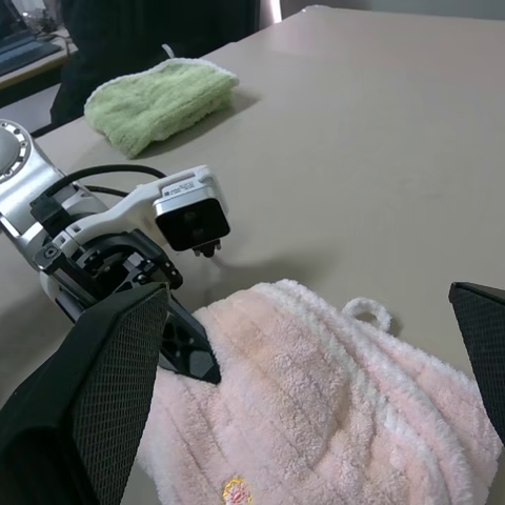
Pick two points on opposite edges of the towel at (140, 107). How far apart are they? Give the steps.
True span ≈ 17.6 cm
Endpoints: (98, 131), (218, 66)
Span in pixels = √((218 − 98)² + (131 − 66)²) = 136 px
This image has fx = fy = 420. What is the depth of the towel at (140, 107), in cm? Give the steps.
Depth = focal length × true span ÷ span in pixels = 420 × 17.6 ÷ 136 = 54.4 cm
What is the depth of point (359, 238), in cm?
31.3
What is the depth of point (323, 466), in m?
0.15
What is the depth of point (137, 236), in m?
0.23
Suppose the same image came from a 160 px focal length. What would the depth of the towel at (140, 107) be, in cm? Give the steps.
Depth = focal length × true span ÷ span in pixels = 160 × 17.6 ÷ 136 = 20.7 cm
